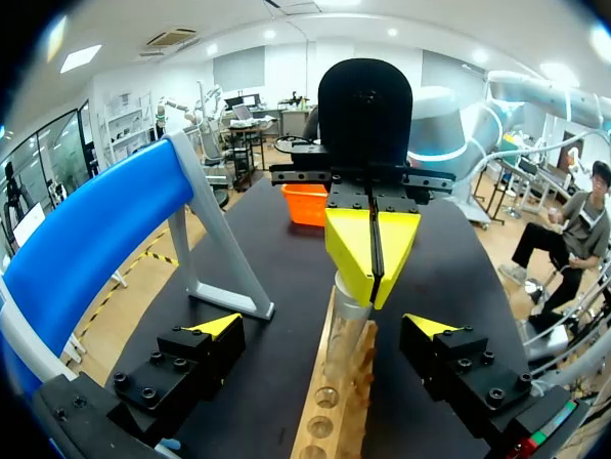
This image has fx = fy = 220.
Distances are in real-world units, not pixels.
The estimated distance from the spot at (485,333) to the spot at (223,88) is 661.9 centimetres.
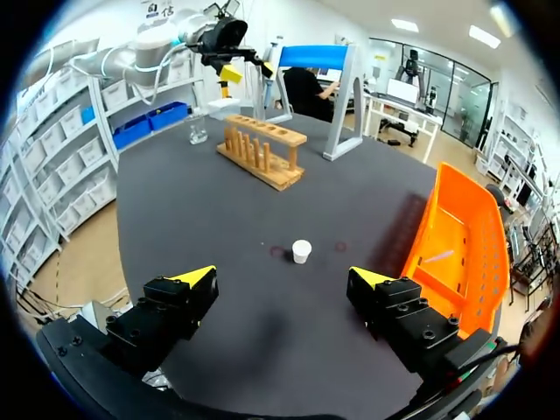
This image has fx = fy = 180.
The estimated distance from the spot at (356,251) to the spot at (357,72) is 36.2 centimetres.
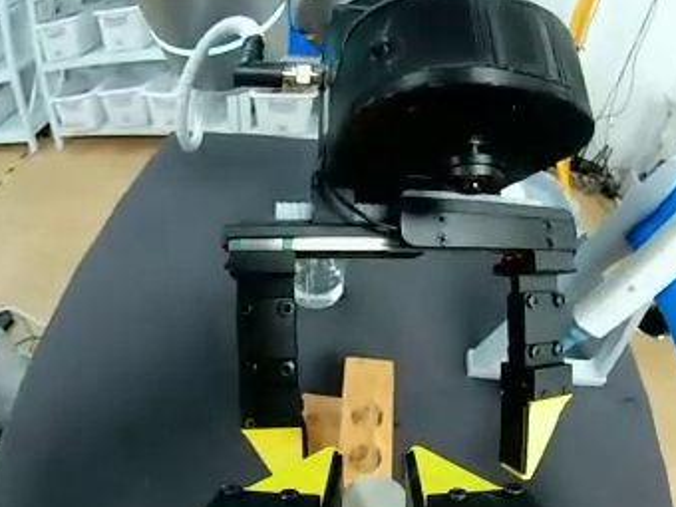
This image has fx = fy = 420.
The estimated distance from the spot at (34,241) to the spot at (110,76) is 102.2 centimetres.
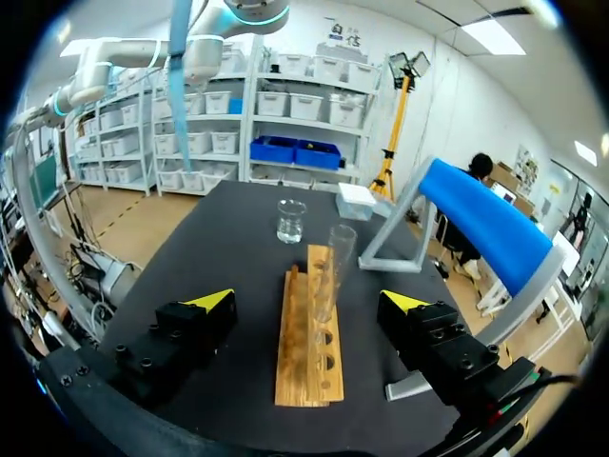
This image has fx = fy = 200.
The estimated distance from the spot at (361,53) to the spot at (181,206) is 266.4 centimetres.
